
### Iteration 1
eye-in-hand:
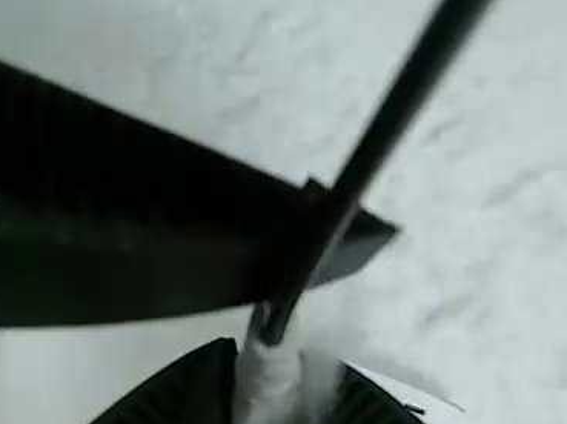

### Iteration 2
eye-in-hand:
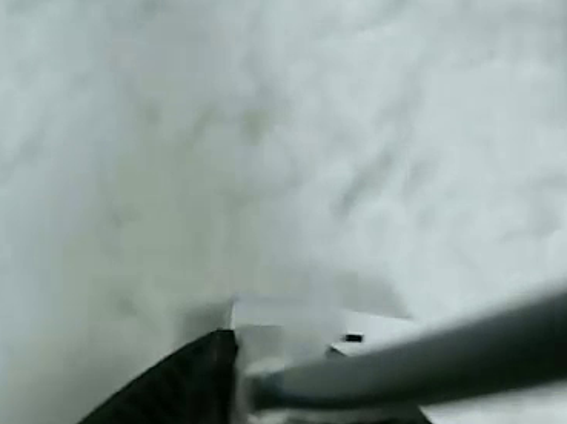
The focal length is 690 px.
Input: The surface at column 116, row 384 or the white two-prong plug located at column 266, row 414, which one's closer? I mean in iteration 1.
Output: the white two-prong plug located at column 266, row 414
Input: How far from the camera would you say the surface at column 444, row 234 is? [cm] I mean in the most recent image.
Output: 18.7 cm
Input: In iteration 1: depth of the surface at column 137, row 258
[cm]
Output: 7.9 cm
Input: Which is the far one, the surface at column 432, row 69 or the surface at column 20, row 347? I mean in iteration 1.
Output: the surface at column 20, row 347
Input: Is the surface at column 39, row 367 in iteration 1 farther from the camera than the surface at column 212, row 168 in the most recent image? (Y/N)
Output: Y
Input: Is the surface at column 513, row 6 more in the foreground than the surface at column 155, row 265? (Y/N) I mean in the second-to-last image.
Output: N
